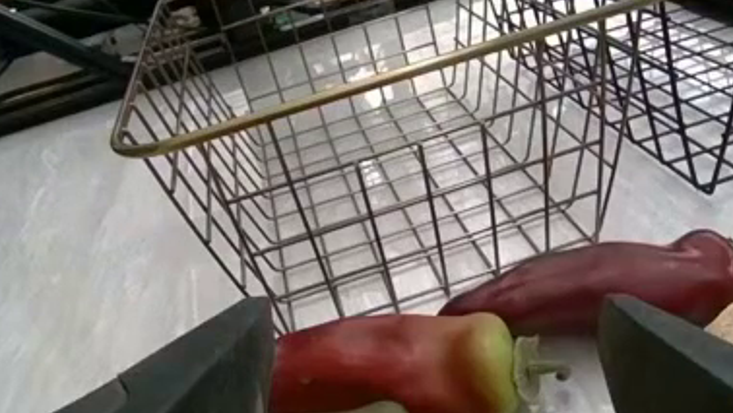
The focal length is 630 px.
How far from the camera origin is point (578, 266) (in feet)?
0.826

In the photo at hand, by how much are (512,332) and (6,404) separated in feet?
0.838

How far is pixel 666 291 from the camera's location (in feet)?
0.775

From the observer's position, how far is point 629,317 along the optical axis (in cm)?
9.4

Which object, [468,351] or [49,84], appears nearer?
[468,351]

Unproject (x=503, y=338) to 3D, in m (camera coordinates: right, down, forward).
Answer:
(0.050, 0.048, 0.229)

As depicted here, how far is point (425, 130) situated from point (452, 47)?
164mm

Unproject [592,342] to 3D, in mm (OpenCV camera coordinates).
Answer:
(94, 57, 260)

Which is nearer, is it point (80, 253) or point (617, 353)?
point (617, 353)

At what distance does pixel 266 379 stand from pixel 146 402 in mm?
33

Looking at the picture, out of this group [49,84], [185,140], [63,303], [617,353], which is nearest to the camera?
[617,353]

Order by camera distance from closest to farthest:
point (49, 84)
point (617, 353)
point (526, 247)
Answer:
point (617, 353) → point (526, 247) → point (49, 84)

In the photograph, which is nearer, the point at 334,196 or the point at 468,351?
the point at 468,351

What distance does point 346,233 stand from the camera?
0.372 meters

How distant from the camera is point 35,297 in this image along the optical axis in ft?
1.301

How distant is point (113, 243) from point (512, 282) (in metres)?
0.291

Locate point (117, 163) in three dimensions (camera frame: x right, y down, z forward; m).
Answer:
(-0.218, -0.037, 0.550)

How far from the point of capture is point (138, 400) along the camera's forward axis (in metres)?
0.068

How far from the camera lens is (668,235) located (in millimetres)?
304

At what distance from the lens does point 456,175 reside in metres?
0.397

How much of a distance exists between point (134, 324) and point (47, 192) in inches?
9.80

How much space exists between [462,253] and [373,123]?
191mm

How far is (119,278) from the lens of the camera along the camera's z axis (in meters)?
0.392
